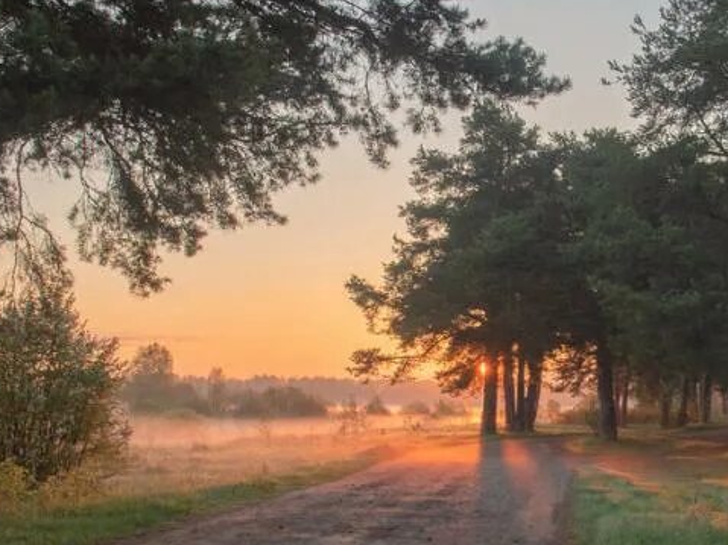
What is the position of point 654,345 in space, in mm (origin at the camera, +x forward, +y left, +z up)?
(31510, -8759, -2206)

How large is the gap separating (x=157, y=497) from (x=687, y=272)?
1975 centimetres

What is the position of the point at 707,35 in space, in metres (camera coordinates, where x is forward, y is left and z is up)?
(29.57, -9.70, 6.70)

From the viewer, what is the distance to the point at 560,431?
5334 cm

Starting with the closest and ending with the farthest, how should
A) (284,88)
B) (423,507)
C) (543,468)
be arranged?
(284,88), (423,507), (543,468)

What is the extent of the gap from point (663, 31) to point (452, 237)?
14894 millimetres

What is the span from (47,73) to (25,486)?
7.88 meters

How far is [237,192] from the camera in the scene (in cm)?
1327

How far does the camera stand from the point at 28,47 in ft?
29.2

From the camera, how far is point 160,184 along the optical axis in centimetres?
1254

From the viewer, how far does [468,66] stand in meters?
12.9

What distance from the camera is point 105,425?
1677 centimetres

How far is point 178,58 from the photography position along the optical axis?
9049mm

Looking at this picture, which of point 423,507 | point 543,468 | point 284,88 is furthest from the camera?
point 543,468

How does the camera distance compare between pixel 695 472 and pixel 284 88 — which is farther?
pixel 695 472

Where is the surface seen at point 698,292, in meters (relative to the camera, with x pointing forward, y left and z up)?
(29.25, -9.35, -0.56)

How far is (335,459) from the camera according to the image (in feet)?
94.9

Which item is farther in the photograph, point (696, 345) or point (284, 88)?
point (696, 345)

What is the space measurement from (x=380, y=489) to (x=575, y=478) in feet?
18.2

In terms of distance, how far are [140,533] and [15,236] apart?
3996 mm

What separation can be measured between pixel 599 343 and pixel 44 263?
3300cm

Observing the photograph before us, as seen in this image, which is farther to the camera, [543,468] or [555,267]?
[555,267]

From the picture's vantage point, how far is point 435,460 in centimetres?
2958
